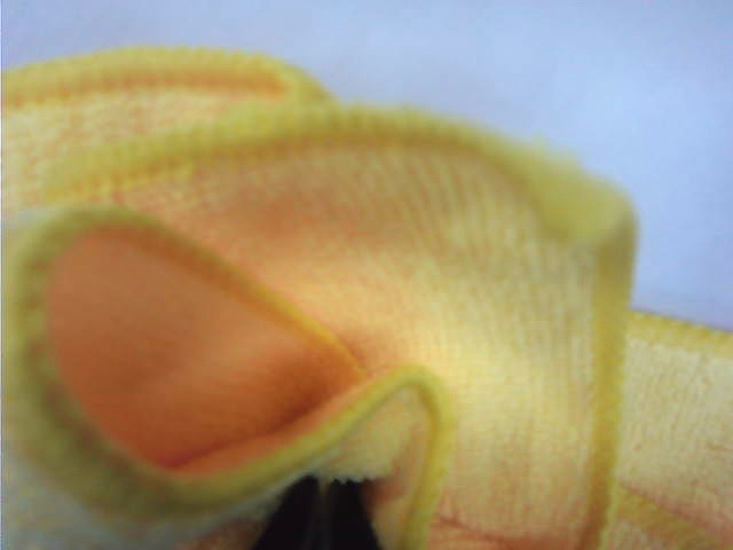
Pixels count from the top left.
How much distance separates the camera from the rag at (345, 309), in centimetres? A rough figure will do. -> 10 centimetres.
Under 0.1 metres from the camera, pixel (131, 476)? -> Yes.
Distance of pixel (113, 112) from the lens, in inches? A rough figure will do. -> 4 inches.
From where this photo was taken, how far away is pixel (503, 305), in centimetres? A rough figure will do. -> 10 centimetres.
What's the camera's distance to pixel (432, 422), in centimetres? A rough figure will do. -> 10 centimetres.
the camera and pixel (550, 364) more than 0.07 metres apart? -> Yes.
